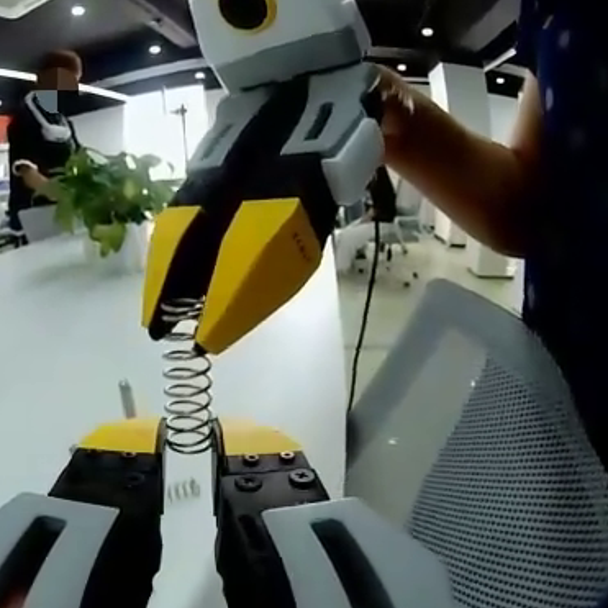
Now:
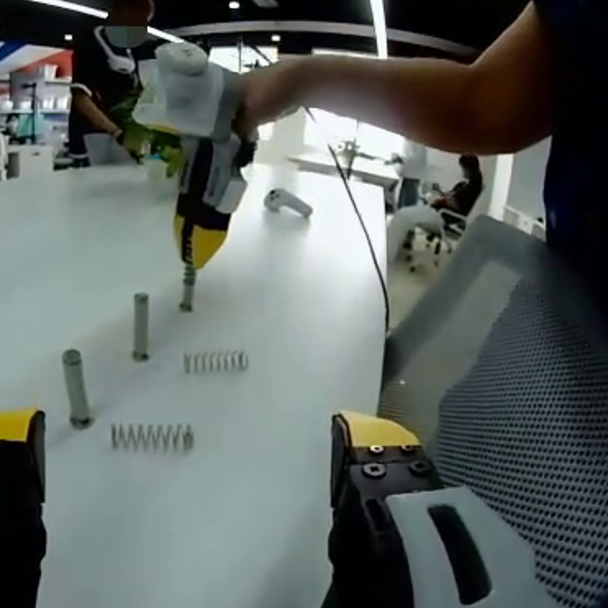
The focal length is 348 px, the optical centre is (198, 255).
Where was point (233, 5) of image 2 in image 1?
[154, 50]
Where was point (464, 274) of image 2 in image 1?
[424, 341]
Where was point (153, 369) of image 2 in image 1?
hidden
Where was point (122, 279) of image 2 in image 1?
[67, 395]
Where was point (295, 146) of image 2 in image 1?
hidden
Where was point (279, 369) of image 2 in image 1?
hidden
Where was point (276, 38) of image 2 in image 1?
[200, 75]
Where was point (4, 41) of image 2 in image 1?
out of view
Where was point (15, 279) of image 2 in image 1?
out of view
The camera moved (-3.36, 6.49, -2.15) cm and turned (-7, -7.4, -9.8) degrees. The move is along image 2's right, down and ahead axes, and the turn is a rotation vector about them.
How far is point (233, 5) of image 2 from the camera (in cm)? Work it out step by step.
Match in image 1: (154, 50)
Lens distortion: too large to triangulate
Depth ≈ 400.4 cm
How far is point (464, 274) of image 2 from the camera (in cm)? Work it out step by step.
Match in image 1: (424, 341)
Lens distortion: too large to triangulate
Depth ≈ 26.0 cm
